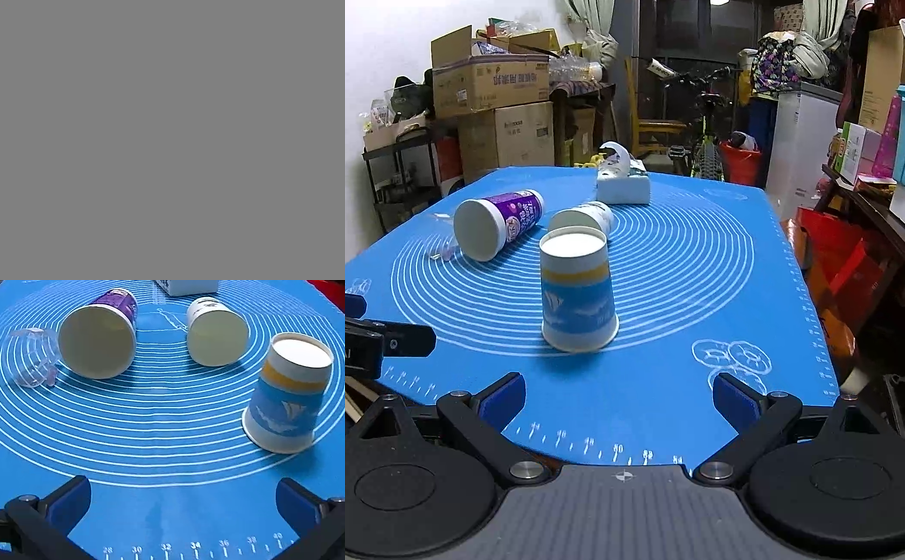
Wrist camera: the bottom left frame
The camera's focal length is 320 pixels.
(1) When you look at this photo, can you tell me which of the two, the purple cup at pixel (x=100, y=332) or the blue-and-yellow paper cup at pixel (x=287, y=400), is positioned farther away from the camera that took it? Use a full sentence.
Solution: Of the two, the purple cup at pixel (x=100, y=332) and the blue-and-yellow paper cup at pixel (x=287, y=400), the farther is the purple cup.
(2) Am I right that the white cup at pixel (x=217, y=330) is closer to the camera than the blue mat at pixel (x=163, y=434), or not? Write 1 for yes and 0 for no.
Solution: 0
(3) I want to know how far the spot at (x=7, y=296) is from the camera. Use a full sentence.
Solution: The camera depth at the spot at (x=7, y=296) is 496 mm.
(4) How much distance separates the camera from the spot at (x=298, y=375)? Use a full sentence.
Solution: The photo places the spot at (x=298, y=375) at a depth of 208 mm.
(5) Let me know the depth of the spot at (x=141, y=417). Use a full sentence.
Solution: The camera sees the spot at (x=141, y=417) at a depth of 280 mm.
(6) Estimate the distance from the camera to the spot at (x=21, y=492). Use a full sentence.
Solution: Measured from the camera, the spot at (x=21, y=492) is 216 mm away.
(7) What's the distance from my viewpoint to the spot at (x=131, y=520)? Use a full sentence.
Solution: In camera coordinates, the spot at (x=131, y=520) has a depth of 207 mm.
